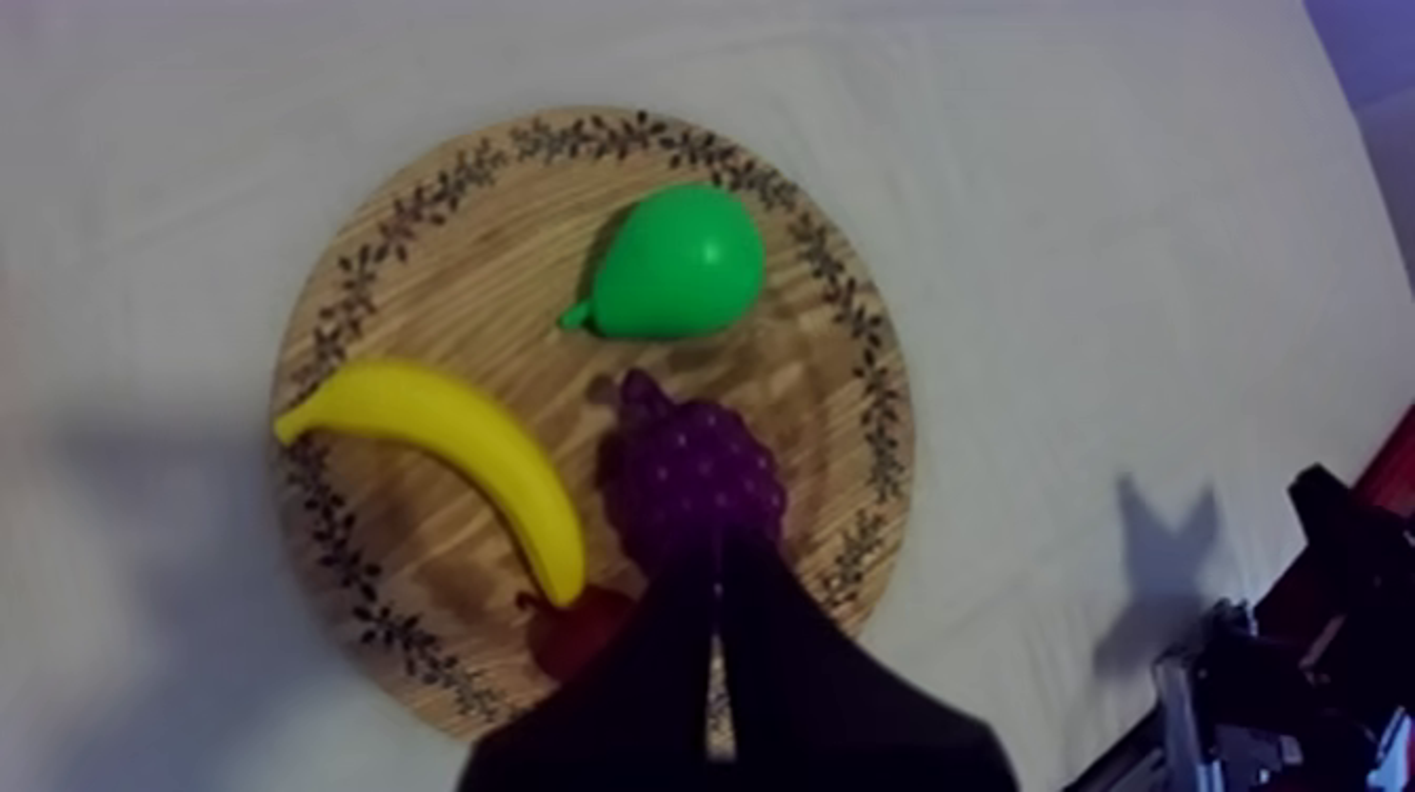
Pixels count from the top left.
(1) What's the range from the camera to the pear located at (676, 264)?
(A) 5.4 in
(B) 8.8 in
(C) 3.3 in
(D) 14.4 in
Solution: (D)
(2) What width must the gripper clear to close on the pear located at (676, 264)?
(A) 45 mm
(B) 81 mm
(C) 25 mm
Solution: (B)
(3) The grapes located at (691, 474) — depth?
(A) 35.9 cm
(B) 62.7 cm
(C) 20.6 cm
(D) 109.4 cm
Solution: (A)
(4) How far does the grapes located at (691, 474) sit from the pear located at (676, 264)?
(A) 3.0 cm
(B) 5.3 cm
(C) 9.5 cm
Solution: (C)
